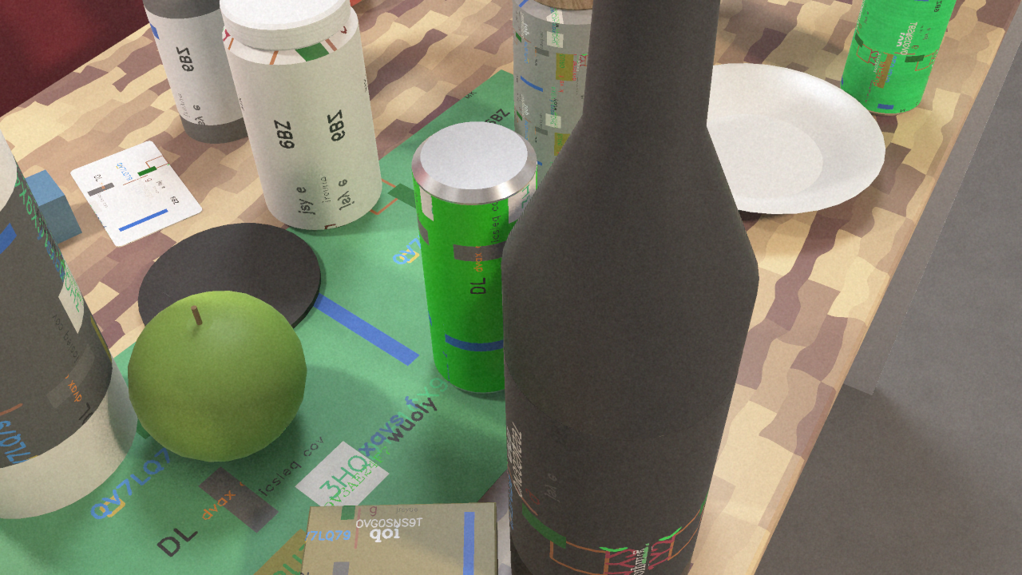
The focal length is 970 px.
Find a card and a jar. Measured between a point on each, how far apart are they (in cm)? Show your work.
Card: at (135, 193), depth: about 59.6 cm
Jar: at (305, 108), depth: about 50.1 cm
Difference in the image plane: about 13.0 cm
Depth difference = 59.6 - 50.1 = 9.5 cm
Straight-line distance = sqrt(difference in the image plane^2 + depth difference^2) = sqrt(13.0^2 + 9.5^2) = 16.1 cm
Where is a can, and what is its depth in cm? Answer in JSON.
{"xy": [469, 242], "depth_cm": 40.6}
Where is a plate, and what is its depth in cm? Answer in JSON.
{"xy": [790, 139], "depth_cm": 61.7}
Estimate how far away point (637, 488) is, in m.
0.307
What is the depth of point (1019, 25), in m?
0.979
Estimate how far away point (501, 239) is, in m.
0.408
